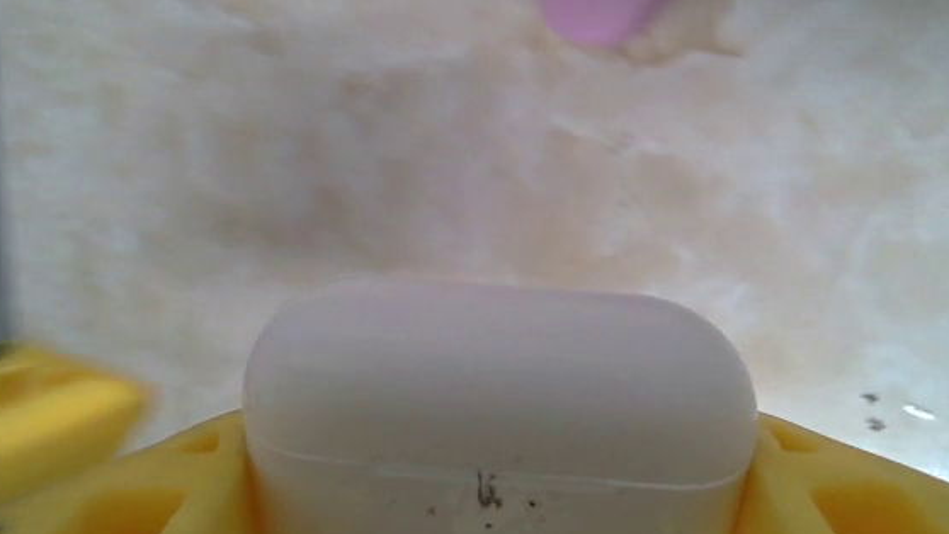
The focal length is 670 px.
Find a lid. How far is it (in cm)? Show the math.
Location: (432, 376)
Edge pixels: (246, 370), (753, 394)
Size in pixels = √((753 − 246)² + (394 − 370)²) = 508 px
Real size ≈ 6.1 cm
Depth = focal length × real size / size in pixels = 670 × 6.1 / 508 = 8.0 cm
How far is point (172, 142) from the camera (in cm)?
37.7
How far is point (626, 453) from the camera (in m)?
0.07
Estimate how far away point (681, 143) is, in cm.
22.3
